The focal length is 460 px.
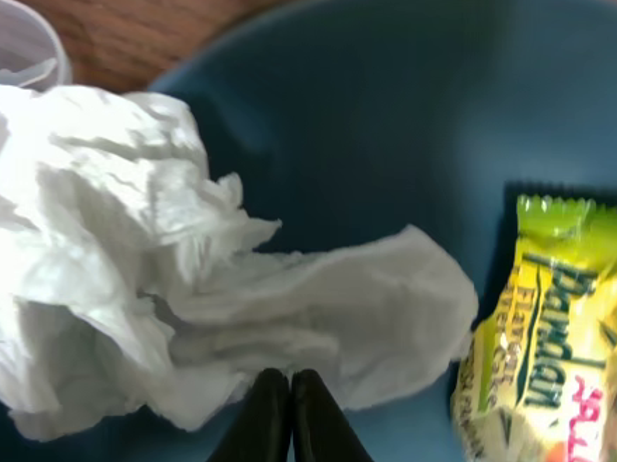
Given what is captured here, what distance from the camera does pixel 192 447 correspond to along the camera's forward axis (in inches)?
4.32

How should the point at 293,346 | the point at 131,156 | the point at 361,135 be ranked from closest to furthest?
the point at 131,156, the point at 293,346, the point at 361,135

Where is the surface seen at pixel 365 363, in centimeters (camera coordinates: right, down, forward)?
(1.2, 2.9, 10.1)

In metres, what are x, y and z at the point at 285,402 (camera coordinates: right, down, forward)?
(-0.004, 0.030, 0.080)

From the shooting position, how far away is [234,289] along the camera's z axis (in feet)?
0.28

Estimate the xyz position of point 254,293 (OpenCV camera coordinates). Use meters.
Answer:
(-0.010, 0.012, 0.086)

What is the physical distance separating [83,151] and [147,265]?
22mm

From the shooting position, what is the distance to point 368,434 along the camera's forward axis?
0.406 ft

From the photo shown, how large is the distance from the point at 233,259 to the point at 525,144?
85 mm

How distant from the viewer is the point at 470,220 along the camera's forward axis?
136mm

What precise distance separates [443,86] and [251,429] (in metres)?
0.09

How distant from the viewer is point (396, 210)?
0.13 metres

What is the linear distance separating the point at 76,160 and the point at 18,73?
77mm

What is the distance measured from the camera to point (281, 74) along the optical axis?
0.312 ft

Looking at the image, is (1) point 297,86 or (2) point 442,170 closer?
(1) point 297,86

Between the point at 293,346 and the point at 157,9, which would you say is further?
the point at 157,9

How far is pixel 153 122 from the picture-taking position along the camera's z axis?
0.07 meters

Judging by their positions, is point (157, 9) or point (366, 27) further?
point (157, 9)

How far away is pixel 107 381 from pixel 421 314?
6.5 centimetres

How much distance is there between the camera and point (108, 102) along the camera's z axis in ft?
0.22

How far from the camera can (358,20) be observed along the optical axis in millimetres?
92

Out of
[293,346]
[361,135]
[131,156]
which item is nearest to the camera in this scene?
[131,156]

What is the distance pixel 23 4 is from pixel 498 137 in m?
0.13
